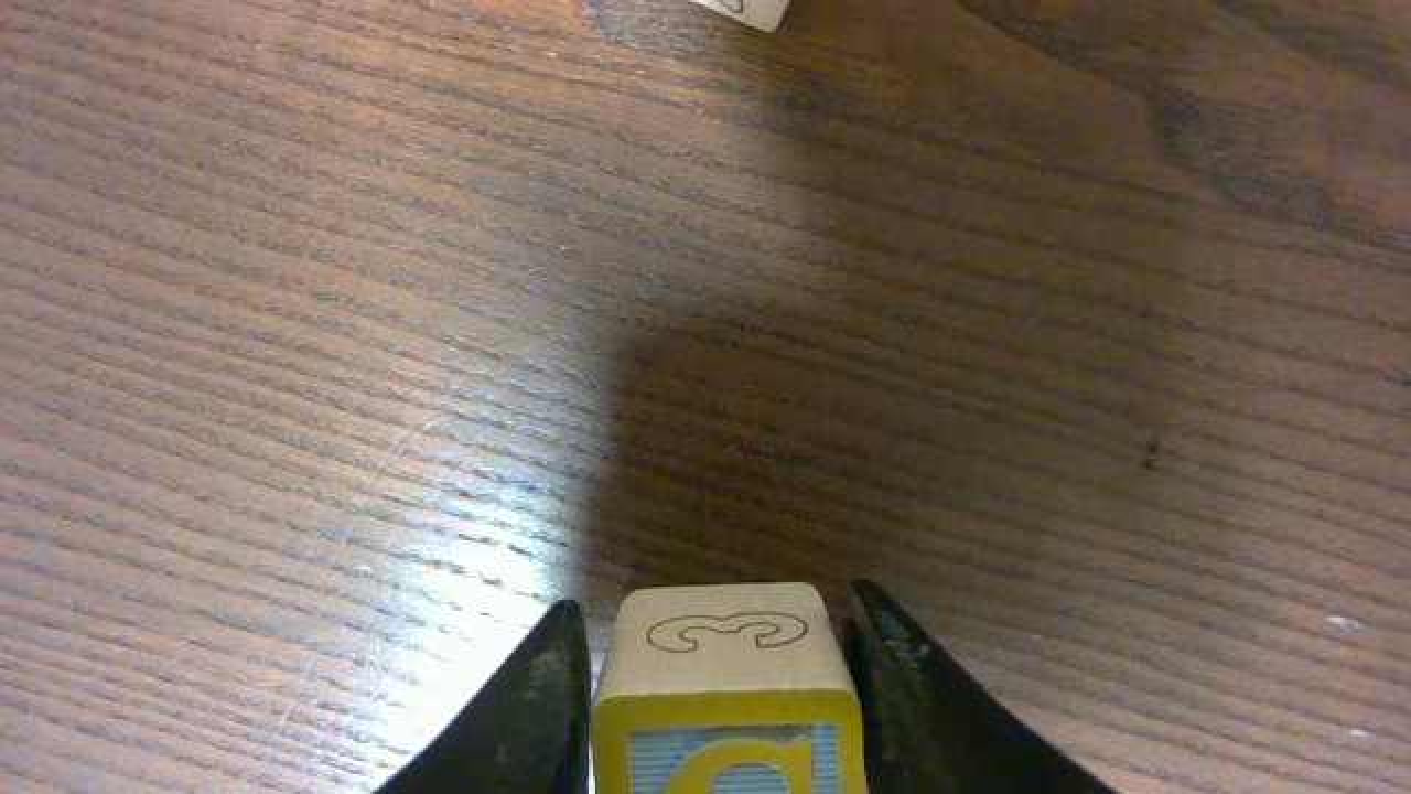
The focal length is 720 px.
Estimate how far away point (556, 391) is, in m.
0.104
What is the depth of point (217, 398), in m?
0.106
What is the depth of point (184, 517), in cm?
10.8
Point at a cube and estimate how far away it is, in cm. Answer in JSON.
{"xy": [728, 713], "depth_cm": 7.5}
